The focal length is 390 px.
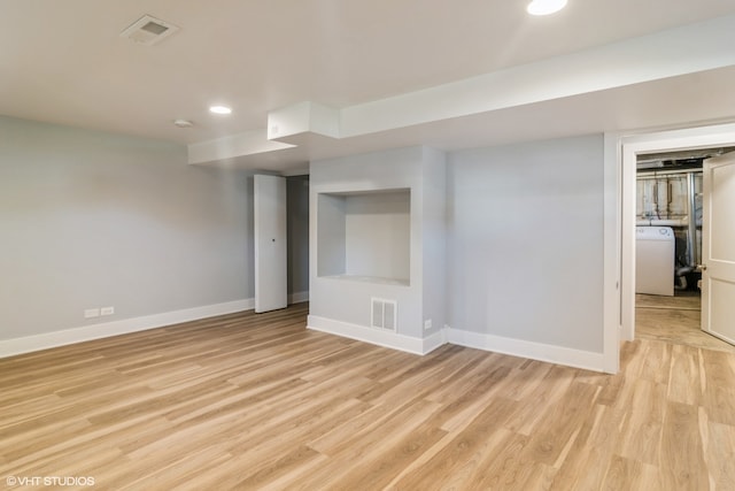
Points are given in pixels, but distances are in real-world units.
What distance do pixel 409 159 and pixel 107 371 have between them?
3606mm

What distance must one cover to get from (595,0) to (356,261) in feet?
13.5

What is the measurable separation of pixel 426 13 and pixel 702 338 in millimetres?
5151

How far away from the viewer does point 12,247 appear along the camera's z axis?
410 cm

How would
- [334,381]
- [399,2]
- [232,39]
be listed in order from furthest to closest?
[334,381], [232,39], [399,2]

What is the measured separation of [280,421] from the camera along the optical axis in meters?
2.72

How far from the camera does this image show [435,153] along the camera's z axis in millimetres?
4309

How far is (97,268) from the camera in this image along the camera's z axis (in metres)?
4.70

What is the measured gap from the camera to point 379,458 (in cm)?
230

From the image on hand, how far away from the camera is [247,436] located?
2531 millimetres

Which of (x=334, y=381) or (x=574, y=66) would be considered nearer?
(x=574, y=66)

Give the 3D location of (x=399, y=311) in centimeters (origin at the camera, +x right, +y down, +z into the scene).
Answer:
(35, 73, 436)

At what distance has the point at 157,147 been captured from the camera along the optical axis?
521 centimetres

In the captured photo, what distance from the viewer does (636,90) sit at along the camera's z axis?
244 cm

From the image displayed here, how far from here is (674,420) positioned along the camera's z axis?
9.00 ft

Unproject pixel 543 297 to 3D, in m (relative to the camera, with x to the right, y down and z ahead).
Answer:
(1.77, 0.52, 3.92)

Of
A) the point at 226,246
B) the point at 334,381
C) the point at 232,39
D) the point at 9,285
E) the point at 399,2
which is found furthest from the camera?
the point at 226,246

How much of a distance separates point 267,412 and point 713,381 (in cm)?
381

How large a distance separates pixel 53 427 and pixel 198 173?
12.5 ft

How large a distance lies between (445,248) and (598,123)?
1954 mm

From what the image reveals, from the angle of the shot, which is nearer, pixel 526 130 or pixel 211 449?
pixel 211 449

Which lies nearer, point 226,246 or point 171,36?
point 171,36

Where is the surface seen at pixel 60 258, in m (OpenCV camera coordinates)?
(-3.47, 0.14, 4.42)
